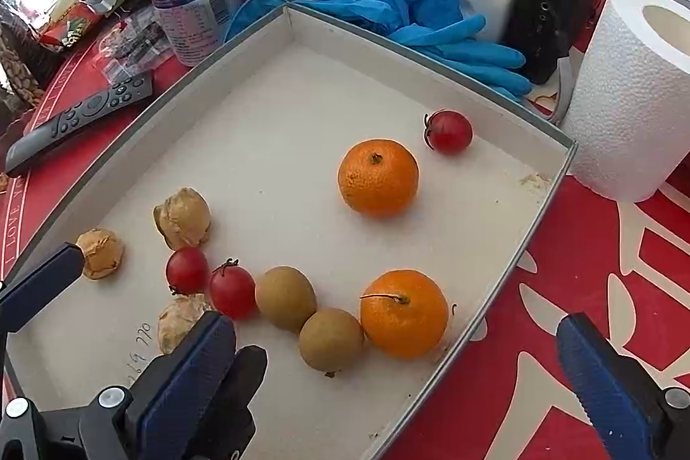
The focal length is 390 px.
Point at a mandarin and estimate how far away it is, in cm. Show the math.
Pixel: (404, 322)
Opposite edges: (381, 274), (427, 352)
Apparent span = √((427 − 381)² + (352 − 274)²) = 91 px
True span ≈ 3.6 cm
Depth = focal length × true span / apparent span = 390 × 3.6 / 91 = 15.4 cm
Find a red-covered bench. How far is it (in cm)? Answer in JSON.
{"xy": [675, 339], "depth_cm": 16.1}
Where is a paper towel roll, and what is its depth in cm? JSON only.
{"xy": [644, 92], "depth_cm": 14.3}
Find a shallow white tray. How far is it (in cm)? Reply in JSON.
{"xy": [542, 174], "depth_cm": 20.4}
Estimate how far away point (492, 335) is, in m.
0.169
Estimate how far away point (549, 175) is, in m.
0.202
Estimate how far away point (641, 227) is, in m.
0.194
